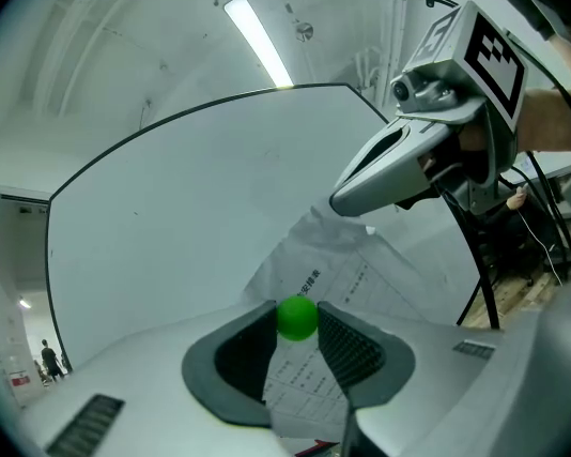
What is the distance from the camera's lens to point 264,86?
6.353 ft

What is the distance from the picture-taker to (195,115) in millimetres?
358

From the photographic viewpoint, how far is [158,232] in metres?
0.269

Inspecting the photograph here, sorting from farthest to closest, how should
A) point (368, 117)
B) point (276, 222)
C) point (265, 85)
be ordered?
point (265, 85)
point (368, 117)
point (276, 222)

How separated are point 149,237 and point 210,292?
0.540ft

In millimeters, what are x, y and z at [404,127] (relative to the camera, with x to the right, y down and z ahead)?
(97, -83, 99)

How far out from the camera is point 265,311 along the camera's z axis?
0.091 metres

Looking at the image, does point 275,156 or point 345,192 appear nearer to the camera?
point 345,192

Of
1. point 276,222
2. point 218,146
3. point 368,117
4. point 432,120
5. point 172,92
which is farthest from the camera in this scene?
point 172,92

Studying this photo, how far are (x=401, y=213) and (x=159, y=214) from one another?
53.3cm

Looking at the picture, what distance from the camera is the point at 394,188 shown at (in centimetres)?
9.8

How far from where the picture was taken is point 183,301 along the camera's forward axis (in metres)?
0.241

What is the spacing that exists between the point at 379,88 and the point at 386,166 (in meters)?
3.503

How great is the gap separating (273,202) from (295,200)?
0.045 metres

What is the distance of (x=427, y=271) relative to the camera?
297mm

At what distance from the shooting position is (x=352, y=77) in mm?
2123

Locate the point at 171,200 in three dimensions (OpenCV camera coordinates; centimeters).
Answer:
(-23.0, -5.4, 28.9)

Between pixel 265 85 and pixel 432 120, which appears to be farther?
pixel 265 85

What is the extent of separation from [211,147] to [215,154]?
0.091 ft

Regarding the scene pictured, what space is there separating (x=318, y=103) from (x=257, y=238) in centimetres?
45.3

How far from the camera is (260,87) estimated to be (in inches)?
76.19

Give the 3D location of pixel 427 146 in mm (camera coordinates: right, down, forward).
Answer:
(86, -51, 71)

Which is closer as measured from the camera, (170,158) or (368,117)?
(170,158)
